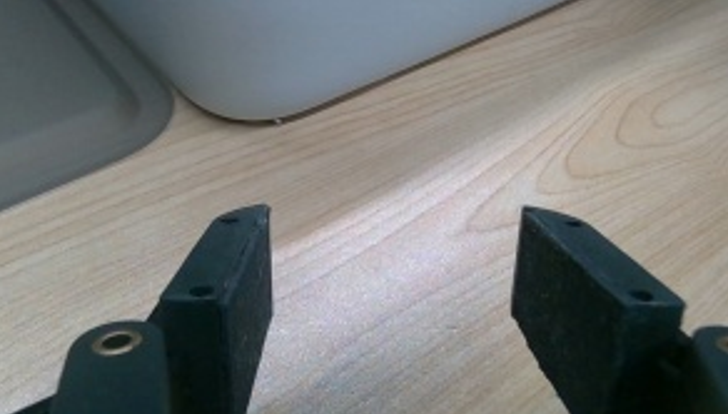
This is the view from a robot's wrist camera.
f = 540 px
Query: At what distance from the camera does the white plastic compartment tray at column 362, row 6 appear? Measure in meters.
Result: 0.165 m
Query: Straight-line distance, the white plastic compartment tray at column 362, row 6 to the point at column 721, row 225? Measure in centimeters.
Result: 13.0 cm
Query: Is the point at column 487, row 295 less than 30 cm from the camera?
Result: yes
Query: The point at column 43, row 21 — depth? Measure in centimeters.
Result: 19.7 cm
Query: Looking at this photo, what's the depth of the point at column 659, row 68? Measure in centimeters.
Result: 23.2 cm
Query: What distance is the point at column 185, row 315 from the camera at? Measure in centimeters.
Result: 6.8 cm
